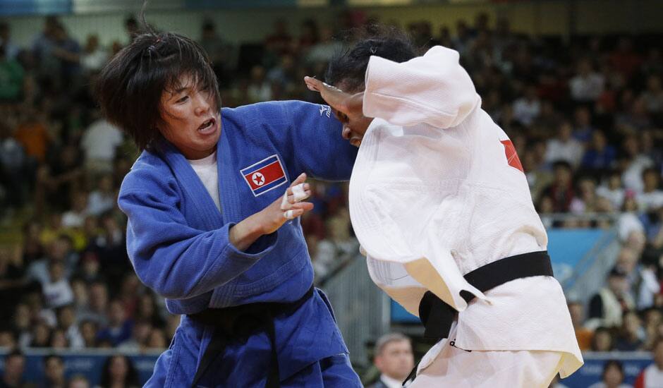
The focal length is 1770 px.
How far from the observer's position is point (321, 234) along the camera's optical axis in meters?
18.9

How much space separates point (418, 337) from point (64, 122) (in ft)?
32.4

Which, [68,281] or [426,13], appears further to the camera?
[426,13]

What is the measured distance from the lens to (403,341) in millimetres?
12258

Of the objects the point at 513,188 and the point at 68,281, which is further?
the point at 68,281

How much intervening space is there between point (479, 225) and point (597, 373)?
8776 mm

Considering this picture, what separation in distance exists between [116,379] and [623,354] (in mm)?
4276

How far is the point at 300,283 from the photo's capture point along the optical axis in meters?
5.68

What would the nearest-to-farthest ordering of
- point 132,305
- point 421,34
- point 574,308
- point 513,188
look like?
1. point 513,188
2. point 574,308
3. point 132,305
4. point 421,34

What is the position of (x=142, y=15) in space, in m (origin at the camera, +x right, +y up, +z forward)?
(-0.62, 0.58, 5.79)

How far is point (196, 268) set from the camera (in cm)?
495

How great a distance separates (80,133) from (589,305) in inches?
406

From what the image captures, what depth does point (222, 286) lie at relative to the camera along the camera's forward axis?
541 cm

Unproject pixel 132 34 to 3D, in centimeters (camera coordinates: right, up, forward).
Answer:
(-67, 53, 596)

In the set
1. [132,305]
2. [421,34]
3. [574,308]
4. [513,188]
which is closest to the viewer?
[513,188]

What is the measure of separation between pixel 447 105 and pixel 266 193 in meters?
1.27

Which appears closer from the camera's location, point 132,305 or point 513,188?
point 513,188

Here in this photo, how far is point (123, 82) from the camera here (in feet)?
17.7

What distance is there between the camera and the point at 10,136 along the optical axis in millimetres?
23266

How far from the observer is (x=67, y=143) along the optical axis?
24.3 m

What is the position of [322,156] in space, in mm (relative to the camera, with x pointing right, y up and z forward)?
(-29, 120, 5770)

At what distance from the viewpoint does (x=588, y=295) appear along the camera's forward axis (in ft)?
54.7

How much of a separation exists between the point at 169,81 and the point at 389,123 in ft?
2.93
